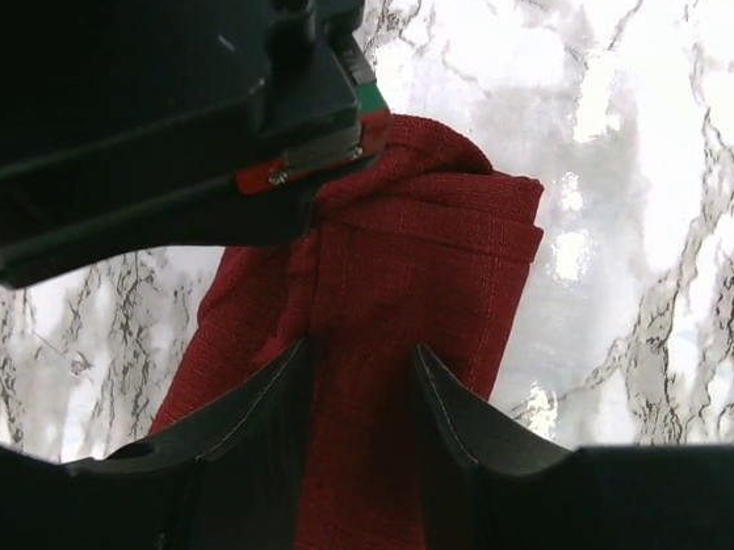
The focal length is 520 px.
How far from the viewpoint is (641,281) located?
163 millimetres

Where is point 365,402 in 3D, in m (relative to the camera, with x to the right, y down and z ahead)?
(0.000, 0.037, 0.149)

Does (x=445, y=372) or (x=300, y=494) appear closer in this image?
(x=445, y=372)

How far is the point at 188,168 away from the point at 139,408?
15.0 centimetres

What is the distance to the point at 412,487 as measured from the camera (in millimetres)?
148

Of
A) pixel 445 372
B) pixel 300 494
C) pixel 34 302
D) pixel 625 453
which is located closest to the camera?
pixel 625 453

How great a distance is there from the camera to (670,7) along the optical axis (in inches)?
6.53

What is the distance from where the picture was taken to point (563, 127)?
16.7cm

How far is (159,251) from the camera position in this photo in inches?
6.97

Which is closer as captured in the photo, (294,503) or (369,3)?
(294,503)

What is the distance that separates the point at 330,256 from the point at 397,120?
1.66 inches

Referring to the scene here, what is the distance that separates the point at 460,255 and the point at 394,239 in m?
0.019

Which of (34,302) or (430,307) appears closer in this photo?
(430,307)

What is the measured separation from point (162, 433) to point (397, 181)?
91 mm

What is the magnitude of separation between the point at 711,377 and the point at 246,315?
148 mm

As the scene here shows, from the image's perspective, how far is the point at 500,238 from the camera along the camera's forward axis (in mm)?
143

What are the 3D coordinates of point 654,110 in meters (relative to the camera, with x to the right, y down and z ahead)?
(0.093, -0.053, 0.165)

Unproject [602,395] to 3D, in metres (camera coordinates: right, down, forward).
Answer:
(0.076, 0.039, 0.163)

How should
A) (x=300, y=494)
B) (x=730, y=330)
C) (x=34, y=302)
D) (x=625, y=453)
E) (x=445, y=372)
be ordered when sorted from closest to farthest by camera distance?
(x=625, y=453) < (x=445, y=372) < (x=300, y=494) < (x=730, y=330) < (x=34, y=302)

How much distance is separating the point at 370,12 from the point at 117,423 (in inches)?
6.47

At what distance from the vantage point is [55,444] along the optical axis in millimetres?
178

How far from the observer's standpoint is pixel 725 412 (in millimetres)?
159

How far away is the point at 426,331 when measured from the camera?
0.147m
